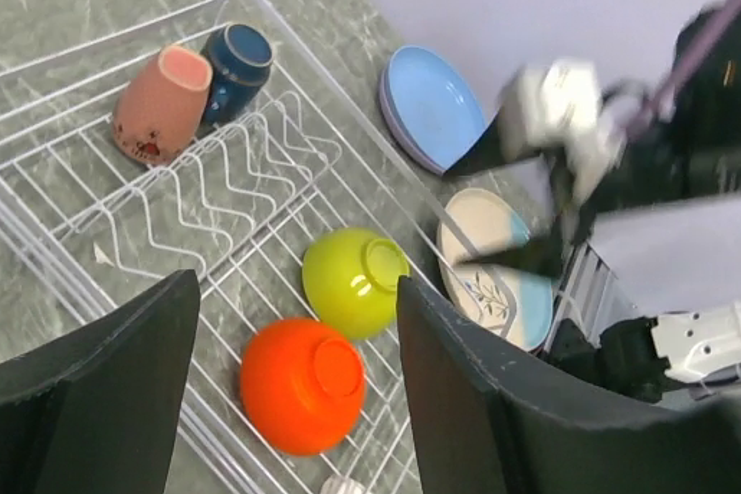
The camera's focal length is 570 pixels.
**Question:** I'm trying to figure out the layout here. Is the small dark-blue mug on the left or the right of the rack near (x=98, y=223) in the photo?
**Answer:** right

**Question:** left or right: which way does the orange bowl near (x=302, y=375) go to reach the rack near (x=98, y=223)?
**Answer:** left

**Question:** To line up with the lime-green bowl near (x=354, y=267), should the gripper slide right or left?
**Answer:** right

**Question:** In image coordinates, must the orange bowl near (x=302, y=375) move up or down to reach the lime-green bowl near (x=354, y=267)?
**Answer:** up

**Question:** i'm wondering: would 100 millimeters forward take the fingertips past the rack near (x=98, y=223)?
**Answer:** no

